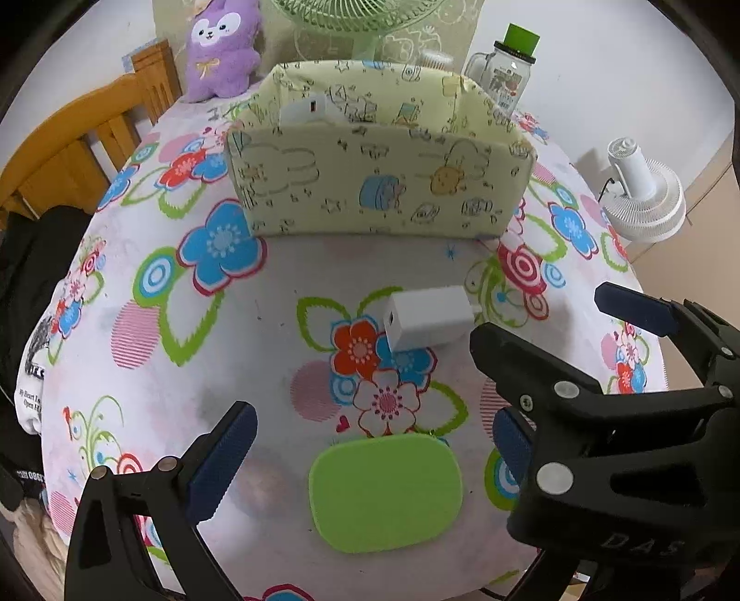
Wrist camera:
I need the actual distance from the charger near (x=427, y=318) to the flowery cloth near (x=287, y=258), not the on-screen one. Approximately 11.4 centimeters.
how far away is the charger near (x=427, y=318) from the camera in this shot Approximately 15.5 centimeters.
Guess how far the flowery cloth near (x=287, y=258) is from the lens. Approximately 20.2 centimeters.
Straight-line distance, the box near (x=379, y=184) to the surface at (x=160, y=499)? Approximately 18.8 centimeters.
